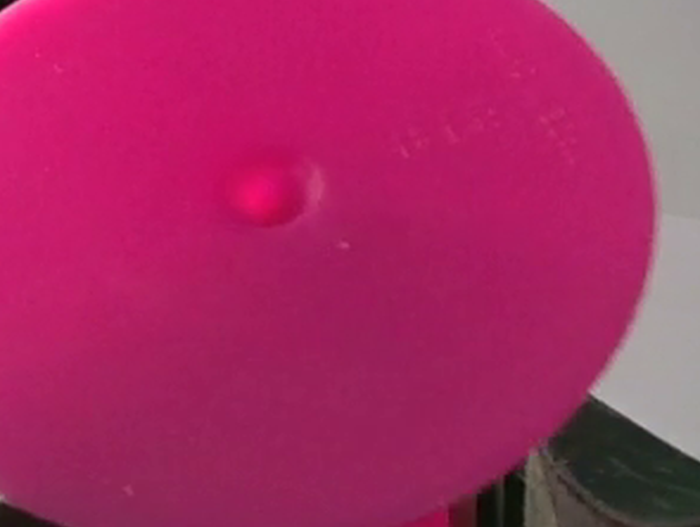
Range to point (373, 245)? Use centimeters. Around 7.5 cm
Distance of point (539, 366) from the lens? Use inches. Around 2.8 in
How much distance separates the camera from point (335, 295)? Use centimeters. Around 7.4 cm
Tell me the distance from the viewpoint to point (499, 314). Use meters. Around 0.073 m
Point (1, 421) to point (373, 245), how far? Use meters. Around 0.031 m
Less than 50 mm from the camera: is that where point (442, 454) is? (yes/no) No
